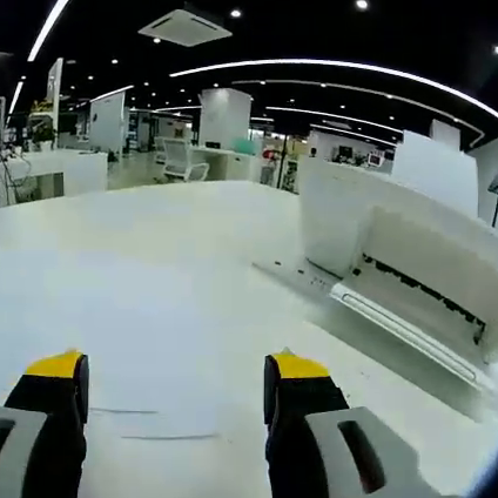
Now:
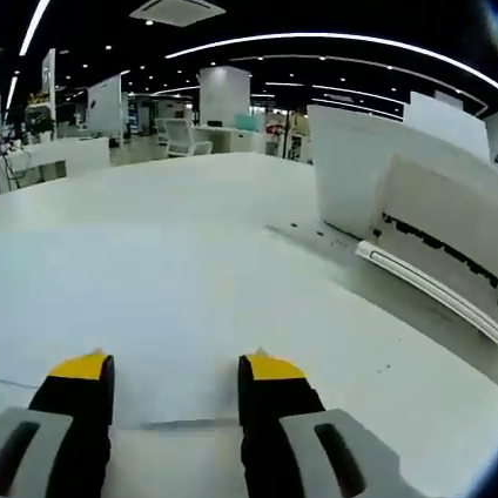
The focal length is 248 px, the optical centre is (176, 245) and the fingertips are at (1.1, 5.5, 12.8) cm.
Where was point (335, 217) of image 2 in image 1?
[317, 256]
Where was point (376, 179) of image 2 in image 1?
[357, 226]
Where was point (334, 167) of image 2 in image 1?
[318, 213]
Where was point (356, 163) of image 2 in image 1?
[339, 211]
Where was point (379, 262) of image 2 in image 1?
[351, 305]
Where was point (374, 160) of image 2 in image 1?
[355, 210]
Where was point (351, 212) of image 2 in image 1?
[332, 252]
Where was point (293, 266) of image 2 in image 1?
[271, 303]
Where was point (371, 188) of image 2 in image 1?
[352, 234]
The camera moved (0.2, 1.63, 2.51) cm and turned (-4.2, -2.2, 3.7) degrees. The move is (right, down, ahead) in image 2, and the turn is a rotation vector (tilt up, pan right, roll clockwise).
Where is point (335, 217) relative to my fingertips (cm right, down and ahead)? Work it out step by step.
Match in image 1: (317, 256)
Lens distortion: too large to triangulate
Estimated depth ~ 26.4 cm
Right of the camera ~ 20.0 cm
Down from the camera ~ -3.5 cm
From the fingertips = (right, down, depth) - fingertips = (20.0, -3.5, 26.4) - (1.1, 5.5, 12.8) = (18.9, -9.0, 13.6) cm
Would the fingertips close on that exact spot? no
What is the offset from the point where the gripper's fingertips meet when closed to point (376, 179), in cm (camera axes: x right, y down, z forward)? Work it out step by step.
Match in image 1: (357, 226)
Lens distortion: too large to triangulate
Estimated depth ~ 18.0 cm
Right of the camera ~ 19.9 cm
Down from the camera ~ -6.6 cm
From the fingertips = (right, down, depth) - fingertips = (19.9, -6.6, 18.0) - (1.1, 5.5, 12.8) = (18.8, -12.1, 5.2) cm
Would the fingertips close on that exact spot? no
